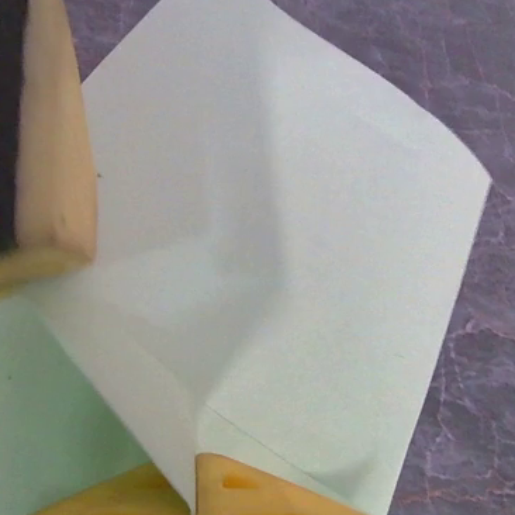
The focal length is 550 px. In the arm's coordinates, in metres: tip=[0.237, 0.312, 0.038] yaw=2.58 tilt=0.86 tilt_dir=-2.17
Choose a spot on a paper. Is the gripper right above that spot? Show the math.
Paper: pixel (258, 314)
Going straight down, the gripper lands at: (196, 488)
Offset right in the image ~ 0.014 m
Offset up in the image ~ 0.038 m
Image right, in the arm's axes = (cos(yaw), sin(yaw)) = (cos(2.58), sin(2.58)) = (-0.846, 0.533)
Image up, in the arm's axes = (-sin(yaw), cos(yaw)) = (-0.533, -0.846)
Move = offset right * image right + offset up * image up = 0.014 * (-0.846, 0.533) + 0.038 * (-0.533, -0.846) = (-0.032, -0.025) m
Target = tip + move = (0.237, 0.312) + (-0.032, -0.025) = (0.205, 0.287) m
Distance to move = sqrt((-0.032)**2 + (-0.025)**2) = 0.041 m
Lined up (within 0.02 m)? 0.041 >= 0.02, so no
